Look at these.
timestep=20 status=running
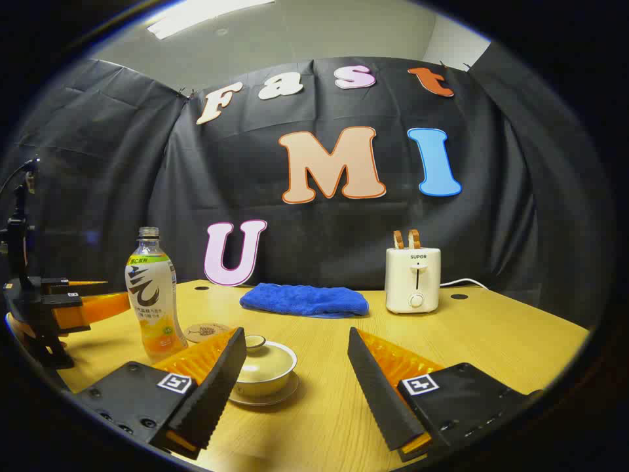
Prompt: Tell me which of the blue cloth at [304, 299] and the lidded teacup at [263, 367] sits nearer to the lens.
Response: lidded teacup

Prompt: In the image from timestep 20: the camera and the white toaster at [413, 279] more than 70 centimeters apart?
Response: no

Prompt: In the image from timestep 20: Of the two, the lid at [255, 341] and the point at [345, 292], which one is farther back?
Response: point at [345, 292]

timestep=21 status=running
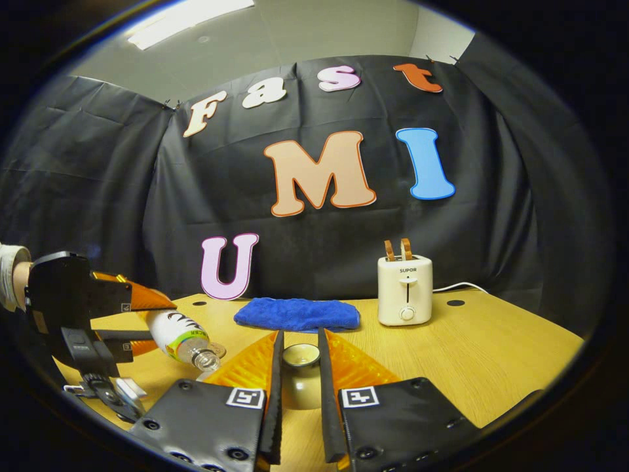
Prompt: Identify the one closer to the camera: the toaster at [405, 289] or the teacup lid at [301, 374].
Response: teacup lid

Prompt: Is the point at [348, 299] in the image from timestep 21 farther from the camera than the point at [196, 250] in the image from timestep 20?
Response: no

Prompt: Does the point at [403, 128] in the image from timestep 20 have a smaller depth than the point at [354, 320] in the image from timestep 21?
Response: no

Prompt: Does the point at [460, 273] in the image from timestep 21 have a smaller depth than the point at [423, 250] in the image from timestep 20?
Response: no

